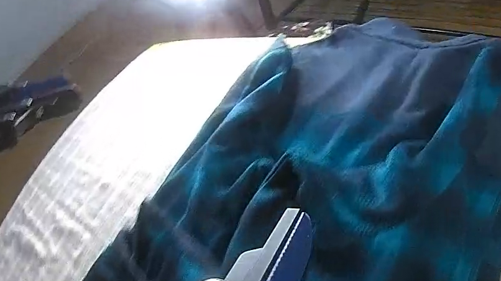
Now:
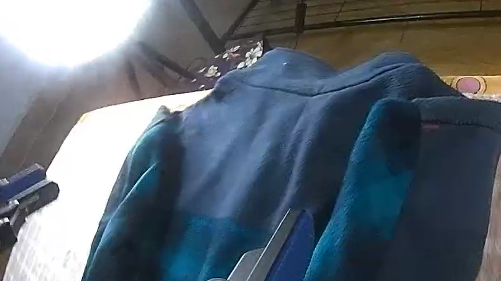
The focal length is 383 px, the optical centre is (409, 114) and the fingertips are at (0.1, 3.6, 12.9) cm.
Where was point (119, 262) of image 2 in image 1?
[239, 138]
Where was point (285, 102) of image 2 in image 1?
[400, 50]
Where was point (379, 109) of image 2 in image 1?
[485, 54]
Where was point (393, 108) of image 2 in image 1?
[494, 54]
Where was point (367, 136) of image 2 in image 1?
[478, 70]
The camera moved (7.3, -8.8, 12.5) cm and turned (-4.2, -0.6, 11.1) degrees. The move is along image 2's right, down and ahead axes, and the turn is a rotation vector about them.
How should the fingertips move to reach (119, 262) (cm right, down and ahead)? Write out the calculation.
In image 1: (239, 138)
Lens distortion: too large to triangulate
Depth ~ 20.5 cm
Right of the camera ~ -21.3 cm
Down from the camera ~ 10.9 cm
From the fingertips = (right, down, depth) - fingertips = (-21.3, 10.9, 20.5) - (0.1, 3.6, 12.9) = (-21.4, 7.3, 7.6) cm
Between the fingers? no
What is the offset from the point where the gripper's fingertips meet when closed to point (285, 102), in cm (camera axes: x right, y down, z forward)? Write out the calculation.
In image 1: (400, 50)
Lens distortion: small
With the camera's turn undone = (400, 50) rotated by (4.2, 0.6, -11.1) degrees = (389, 24)
Shift in x = 389 - 285 = 104 px
Pixels from centre = 389 - 409 = -20 px
Depth = (focal length * move right - pixels from centre * move ahead) / shift = (383 * 7.3 - (-20) * 12.5) / 104 = (2795.9 - (-250)) / 104 = 3045.9 / 104 = 29.3 cm
Right of the camera ~ -9.8 cm
Down from the camera ~ -0.9 cm
From the fingertips = (right, down, depth) - fingertips = (-9.8, -0.9, 29.3) - (0.1, 3.6, 12.9) = (-9.9, -4.5, 16.4) cm
Between the fingers? no
